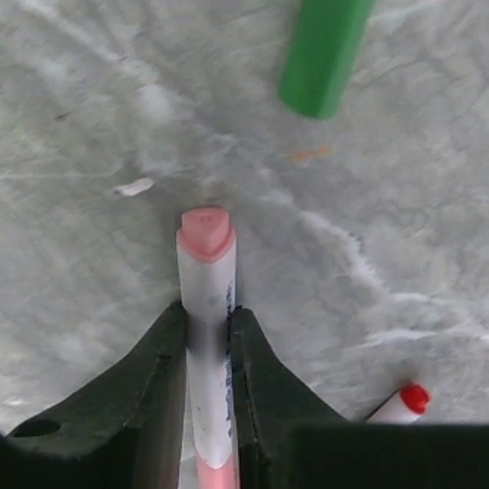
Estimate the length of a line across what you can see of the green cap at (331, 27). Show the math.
Actual size: about 1.1 cm
Edges: (299, 18), (361, 36)
Size in the image = sqrt((361 - 299)^2 + (36 - 18)^2) = 65 px
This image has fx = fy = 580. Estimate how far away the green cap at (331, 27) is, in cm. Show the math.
Distance from the camera = focal length * actual size / size in the image = 580 * 1.1 / 65 = 9.8 cm
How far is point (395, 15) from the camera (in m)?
0.11
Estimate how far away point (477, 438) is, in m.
0.03
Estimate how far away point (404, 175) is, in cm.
13.2
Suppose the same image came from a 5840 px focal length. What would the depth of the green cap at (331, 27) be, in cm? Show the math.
Distance from the camera = focal length * actual size / size in the image = 5840 * 1.1 / 65 = 98.8 cm
